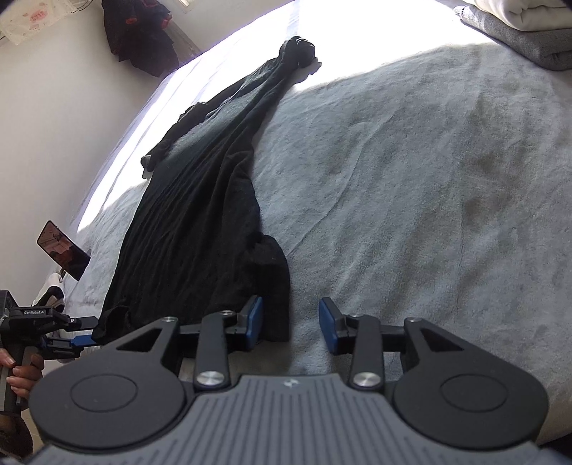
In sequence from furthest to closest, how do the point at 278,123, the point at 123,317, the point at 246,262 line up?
the point at 278,123
the point at 123,317
the point at 246,262

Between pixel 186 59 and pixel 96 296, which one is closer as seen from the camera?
pixel 96 296

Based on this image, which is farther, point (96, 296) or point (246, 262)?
point (96, 296)

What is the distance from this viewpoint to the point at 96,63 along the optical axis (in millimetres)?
1476

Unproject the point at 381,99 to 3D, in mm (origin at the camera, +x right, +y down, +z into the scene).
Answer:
(90, -134, 223)

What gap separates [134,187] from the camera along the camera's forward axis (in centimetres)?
51.8

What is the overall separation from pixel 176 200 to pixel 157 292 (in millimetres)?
138

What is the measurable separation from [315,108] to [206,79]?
0.657 m

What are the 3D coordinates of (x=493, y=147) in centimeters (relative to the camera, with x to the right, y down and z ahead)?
(14.3, -6.3, 13.8)

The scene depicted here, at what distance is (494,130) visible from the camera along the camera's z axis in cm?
14.1

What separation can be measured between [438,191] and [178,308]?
0.760ft

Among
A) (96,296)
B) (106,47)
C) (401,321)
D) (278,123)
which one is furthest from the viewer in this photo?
(106,47)

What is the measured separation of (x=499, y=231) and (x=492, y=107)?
0.378ft

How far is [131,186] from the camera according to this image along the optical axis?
54.0 centimetres

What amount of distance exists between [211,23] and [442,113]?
272.7cm

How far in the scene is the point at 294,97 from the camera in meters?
0.320

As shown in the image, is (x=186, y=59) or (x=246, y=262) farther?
(x=186, y=59)

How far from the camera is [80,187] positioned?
142.5cm

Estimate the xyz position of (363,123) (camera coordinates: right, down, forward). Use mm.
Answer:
(67, -104, 220)

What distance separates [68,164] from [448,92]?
209.8cm

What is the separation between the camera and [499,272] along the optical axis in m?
0.107

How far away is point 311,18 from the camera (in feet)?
1.844

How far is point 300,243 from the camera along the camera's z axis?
191mm
